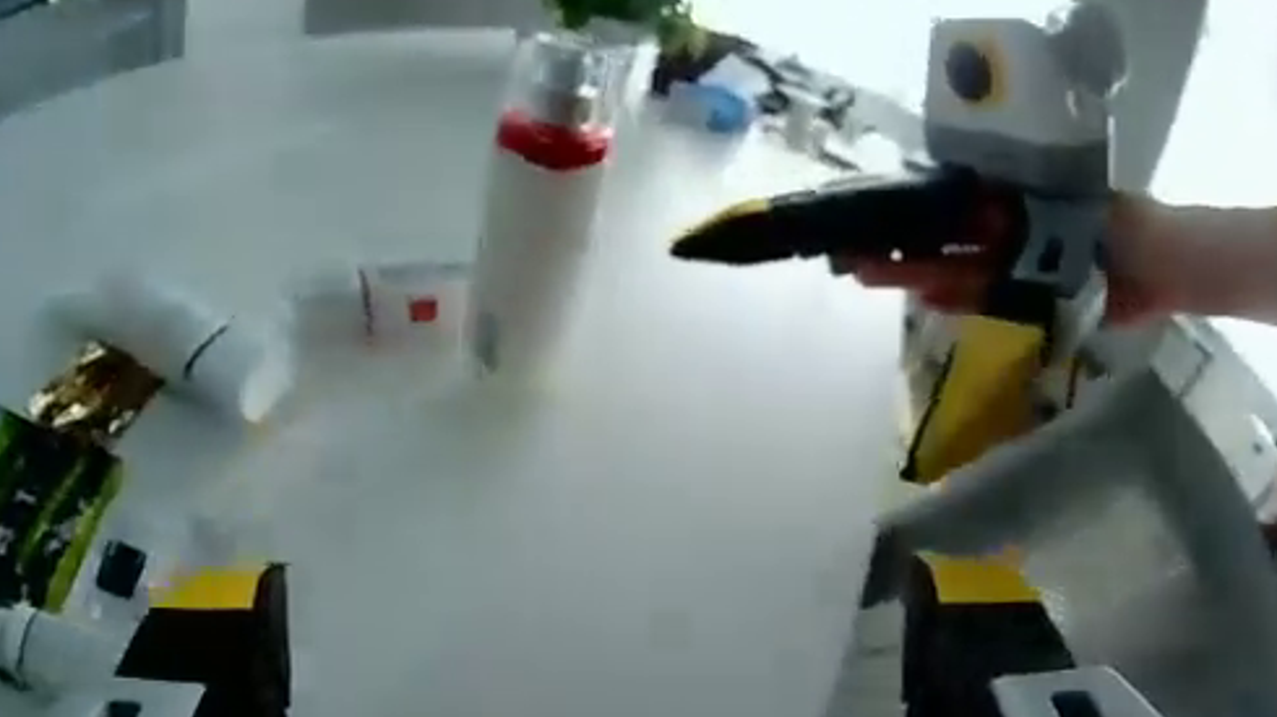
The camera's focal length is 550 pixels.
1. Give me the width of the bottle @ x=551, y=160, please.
Around 4.2 cm across.
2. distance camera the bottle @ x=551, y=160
It's 19.5 cm away.
